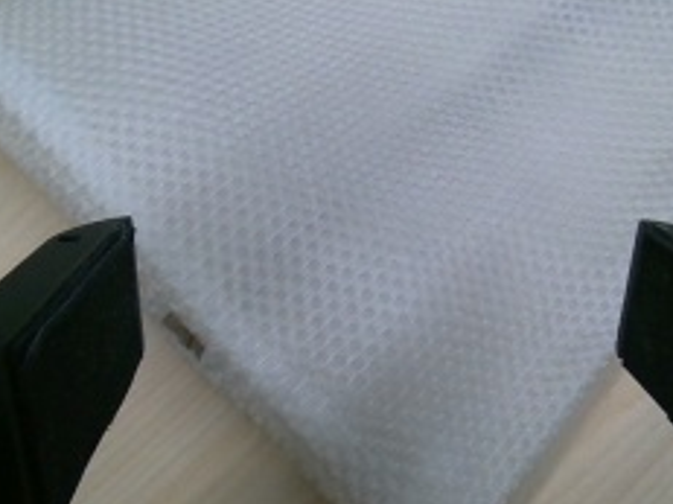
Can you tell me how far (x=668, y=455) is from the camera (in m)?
0.168

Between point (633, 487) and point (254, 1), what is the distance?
17.5 cm

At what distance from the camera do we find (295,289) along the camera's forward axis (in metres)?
0.165

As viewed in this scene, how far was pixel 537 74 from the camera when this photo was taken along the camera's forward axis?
0.201m

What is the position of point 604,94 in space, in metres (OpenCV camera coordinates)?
(0.086, -0.050, 0.202)

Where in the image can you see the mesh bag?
(450, 179)

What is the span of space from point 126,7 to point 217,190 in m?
0.065

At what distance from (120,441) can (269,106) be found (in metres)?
0.099

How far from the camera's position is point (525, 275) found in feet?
0.578

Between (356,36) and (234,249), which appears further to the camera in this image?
(356,36)

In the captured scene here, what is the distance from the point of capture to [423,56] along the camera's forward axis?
19.6 centimetres

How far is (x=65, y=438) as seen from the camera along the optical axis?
0.255 feet

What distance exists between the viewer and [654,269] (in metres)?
0.095

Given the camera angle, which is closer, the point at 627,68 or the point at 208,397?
the point at 208,397

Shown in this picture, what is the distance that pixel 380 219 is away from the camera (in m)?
0.174

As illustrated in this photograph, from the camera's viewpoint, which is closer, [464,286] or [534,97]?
[464,286]

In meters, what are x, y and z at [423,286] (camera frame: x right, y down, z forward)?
(0.023, 0.009, 0.169)

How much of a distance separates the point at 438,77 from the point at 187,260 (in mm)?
94
